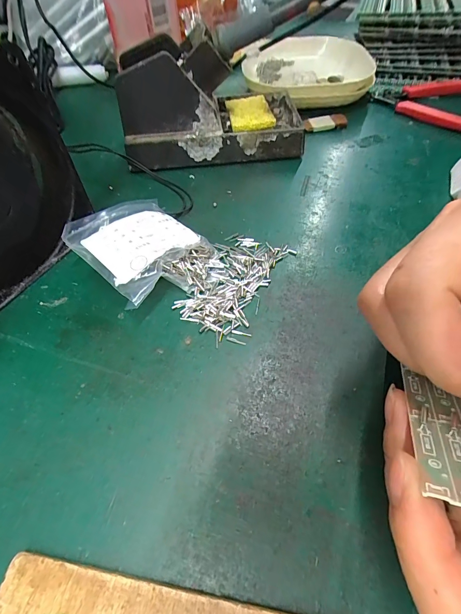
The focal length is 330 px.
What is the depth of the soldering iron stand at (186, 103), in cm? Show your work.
Endpoints: (118, 107), (296, 108)
True size ≈ 15.8 cm
Size in the image = √((296 − 118)² + (108 − 107)²) = 178 px
Distance = focal length × true size / size in the image = 330 × 15.8 / 178 = 29.3 cm
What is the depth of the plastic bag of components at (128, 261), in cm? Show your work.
Endpoints: (108, 207), (189, 291)
True size ≈ 8.0 cm
Size in the image = √((189 − 108)² + (291 − 207)²) = 117 px
Distance = focal length × true size / size in the image = 330 × 8.0 / 117 = 22.6 cm
